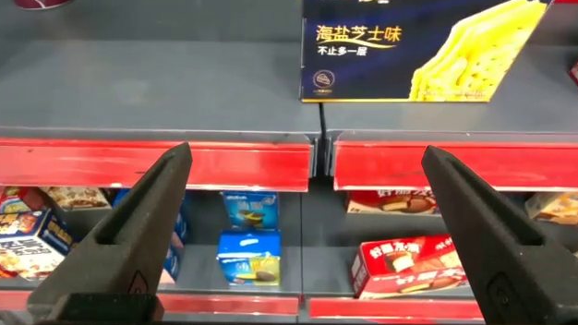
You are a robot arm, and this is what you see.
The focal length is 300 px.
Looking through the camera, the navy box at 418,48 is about 0.213 m away.
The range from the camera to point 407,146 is 0.221 m.
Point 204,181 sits 0.243 m from the camera.
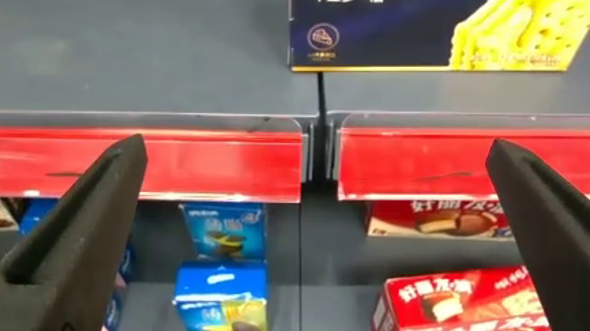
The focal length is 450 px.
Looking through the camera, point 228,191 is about 0.242 m away.
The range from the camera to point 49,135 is 0.230 m.
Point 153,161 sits 0.234 m from the camera.
